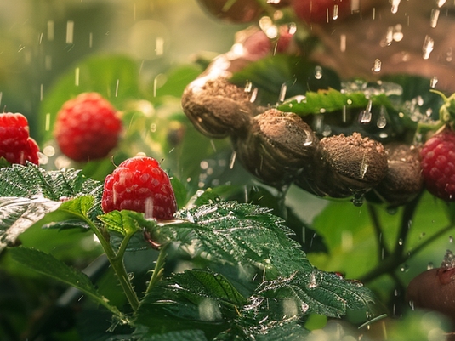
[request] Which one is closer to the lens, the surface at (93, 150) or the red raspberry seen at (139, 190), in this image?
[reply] red raspberry seen at (139, 190)
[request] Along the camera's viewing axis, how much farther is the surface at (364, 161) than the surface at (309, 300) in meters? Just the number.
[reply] 0.054
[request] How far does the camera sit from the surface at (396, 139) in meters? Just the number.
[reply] 0.359
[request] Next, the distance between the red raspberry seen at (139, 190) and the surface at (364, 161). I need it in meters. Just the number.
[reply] 0.077
